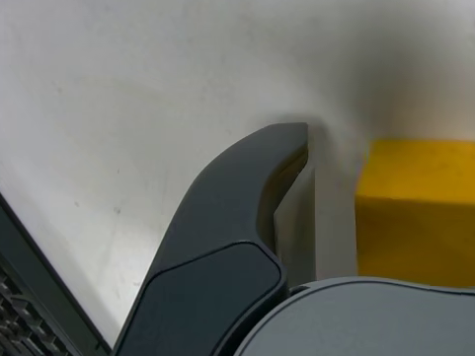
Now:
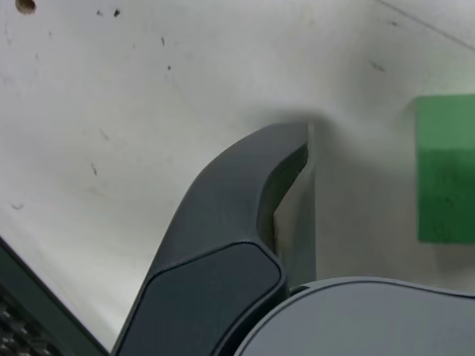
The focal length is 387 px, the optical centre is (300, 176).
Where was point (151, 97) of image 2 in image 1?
out of view
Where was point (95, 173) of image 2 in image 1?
out of view
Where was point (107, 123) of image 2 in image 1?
out of view
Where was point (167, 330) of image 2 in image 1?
on the gripper
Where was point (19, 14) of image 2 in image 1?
out of view
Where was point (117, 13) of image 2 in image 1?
out of view
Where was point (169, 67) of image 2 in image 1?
out of view
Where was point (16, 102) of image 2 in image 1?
out of view
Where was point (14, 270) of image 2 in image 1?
out of view
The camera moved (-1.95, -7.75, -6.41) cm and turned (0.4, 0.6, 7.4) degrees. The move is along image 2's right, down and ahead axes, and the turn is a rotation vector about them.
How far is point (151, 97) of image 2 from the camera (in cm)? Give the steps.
In image 1: out of view, so can't triangulate
Depth ≈ 17.0 cm
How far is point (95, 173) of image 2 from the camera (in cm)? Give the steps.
In image 1: out of view, so can't triangulate
Depth ≈ 20.3 cm
